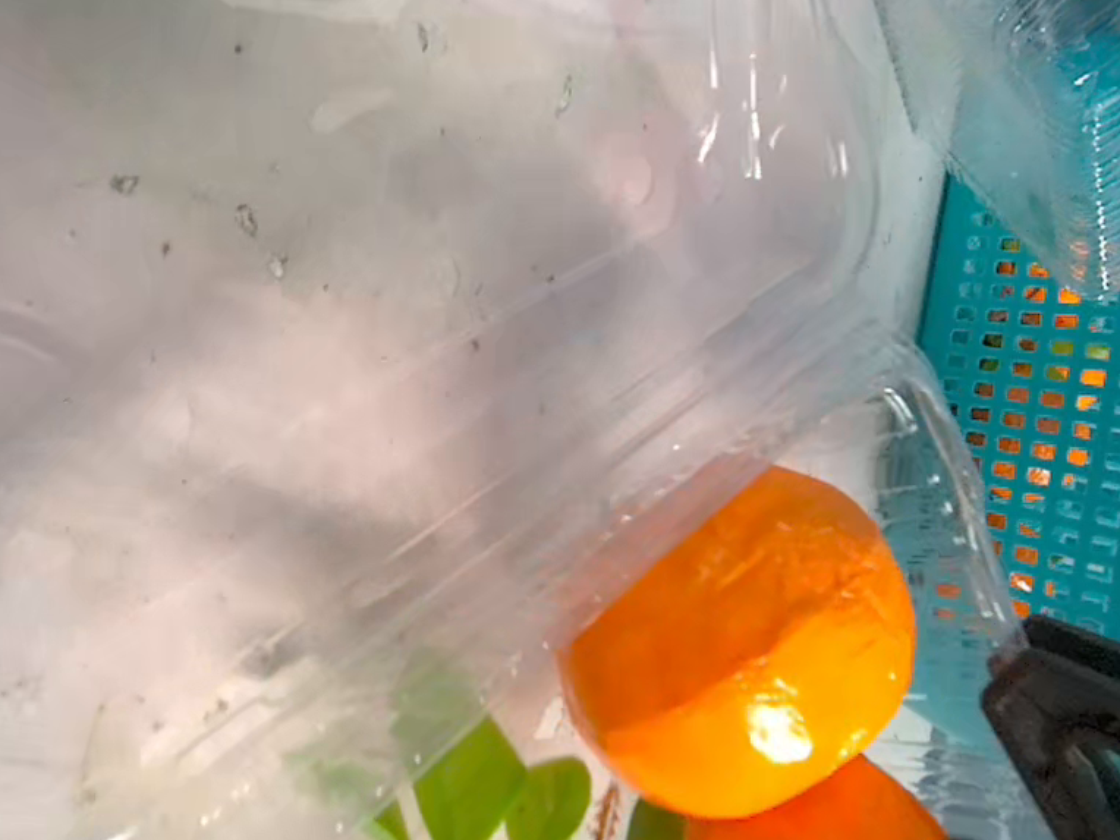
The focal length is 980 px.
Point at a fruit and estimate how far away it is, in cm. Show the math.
Location: (738, 675)
Edges: (619, 776), (887, 548)
Apparent size = √((887 − 619)² + (776 − 548)²) = 352 px
Actual size ≈ 5.8 cm
Depth = focal length × actual size / apparent size = 980 × 5.8 / 352 = 16.1 cm
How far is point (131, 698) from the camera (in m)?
0.137
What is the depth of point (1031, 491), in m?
0.422
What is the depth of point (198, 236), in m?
0.137
